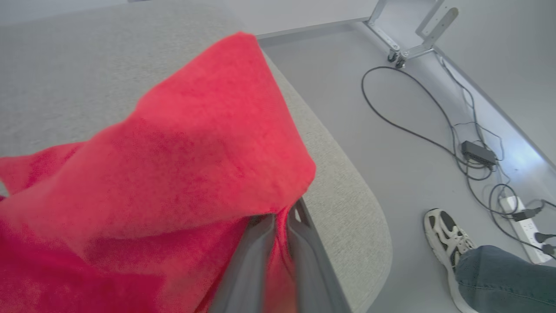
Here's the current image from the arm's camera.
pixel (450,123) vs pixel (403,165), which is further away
pixel (450,123)
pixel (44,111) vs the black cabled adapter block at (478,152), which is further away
the black cabled adapter block at (478,152)
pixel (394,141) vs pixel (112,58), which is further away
pixel (394,141)
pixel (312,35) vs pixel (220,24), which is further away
pixel (312,35)
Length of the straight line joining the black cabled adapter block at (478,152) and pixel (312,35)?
around 27.8 inches
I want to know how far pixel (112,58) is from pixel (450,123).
around 36.8 inches
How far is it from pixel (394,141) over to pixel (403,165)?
around 3.2 inches
